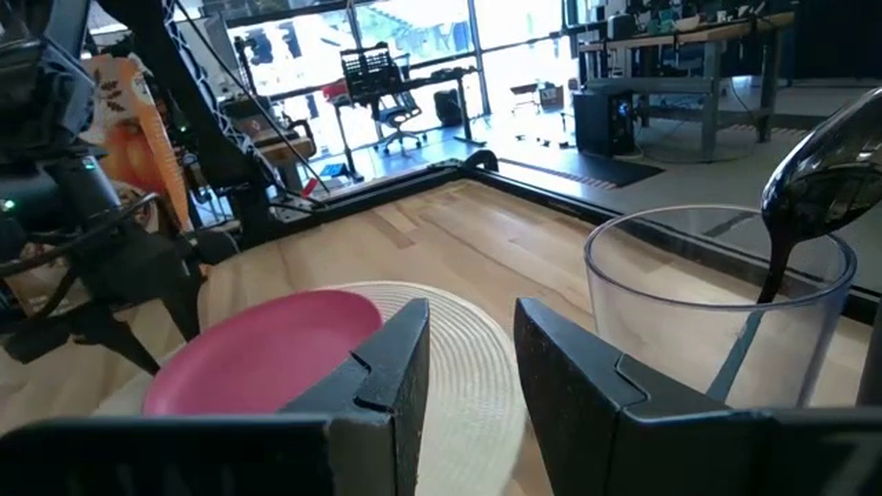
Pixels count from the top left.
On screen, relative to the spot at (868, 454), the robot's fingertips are higher.
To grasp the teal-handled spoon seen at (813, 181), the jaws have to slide right.
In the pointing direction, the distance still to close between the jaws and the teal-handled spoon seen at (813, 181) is 70mm.
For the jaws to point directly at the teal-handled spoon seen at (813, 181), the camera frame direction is up.
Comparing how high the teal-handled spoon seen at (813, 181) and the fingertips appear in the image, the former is higher.
